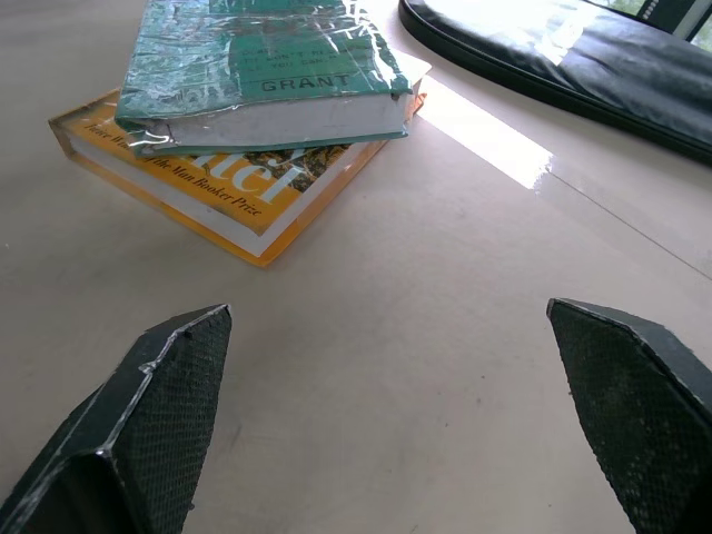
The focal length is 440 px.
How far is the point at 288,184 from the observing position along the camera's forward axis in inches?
8.09

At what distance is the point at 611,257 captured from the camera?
24.9 cm

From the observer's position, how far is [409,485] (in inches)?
5.71

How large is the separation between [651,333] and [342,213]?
0.167 metres

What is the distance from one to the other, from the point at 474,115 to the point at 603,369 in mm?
287

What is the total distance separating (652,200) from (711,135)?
0.345ft

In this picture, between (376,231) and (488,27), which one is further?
(488,27)

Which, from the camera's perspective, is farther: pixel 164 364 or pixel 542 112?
pixel 542 112

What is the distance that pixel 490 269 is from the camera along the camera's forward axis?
0.731 ft

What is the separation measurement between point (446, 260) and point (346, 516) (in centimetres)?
12.8

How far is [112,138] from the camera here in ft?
0.679

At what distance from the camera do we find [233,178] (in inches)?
7.92

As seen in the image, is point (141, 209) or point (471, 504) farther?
point (141, 209)

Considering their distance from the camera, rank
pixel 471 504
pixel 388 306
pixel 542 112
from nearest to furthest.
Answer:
pixel 471 504, pixel 388 306, pixel 542 112

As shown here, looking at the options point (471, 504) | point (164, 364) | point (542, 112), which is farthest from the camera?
point (542, 112)

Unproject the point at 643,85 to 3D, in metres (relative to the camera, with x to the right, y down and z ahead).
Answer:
(0.255, -0.158, 0.377)

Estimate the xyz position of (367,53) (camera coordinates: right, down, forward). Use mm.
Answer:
(9, -115, 237)

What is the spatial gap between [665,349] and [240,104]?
0.185 m

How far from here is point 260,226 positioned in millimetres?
188

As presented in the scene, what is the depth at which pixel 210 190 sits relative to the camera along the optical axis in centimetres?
19.5

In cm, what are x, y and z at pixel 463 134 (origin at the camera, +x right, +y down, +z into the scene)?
(7.9, -9.3, 30.7)

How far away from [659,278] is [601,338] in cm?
20.7

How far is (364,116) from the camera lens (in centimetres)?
21.9
